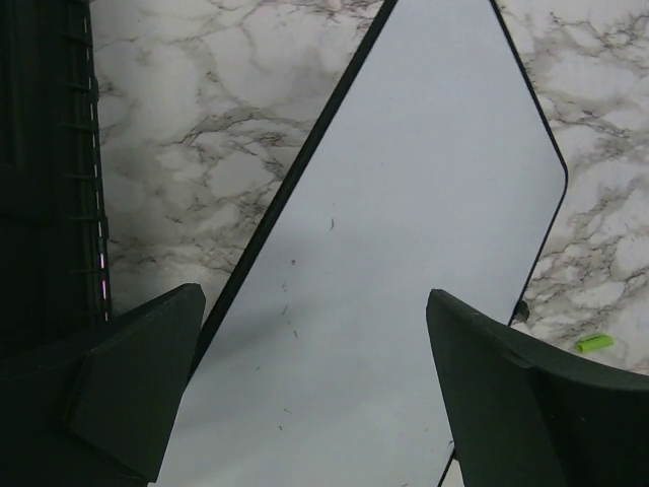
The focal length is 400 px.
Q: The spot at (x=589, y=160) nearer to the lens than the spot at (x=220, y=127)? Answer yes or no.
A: no
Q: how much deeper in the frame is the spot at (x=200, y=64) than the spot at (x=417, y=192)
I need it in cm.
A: 10.5 cm
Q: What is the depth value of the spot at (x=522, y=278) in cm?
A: 39.0 cm
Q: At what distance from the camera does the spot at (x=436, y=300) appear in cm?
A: 13.4 cm
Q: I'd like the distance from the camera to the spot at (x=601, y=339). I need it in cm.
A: 44.0 cm
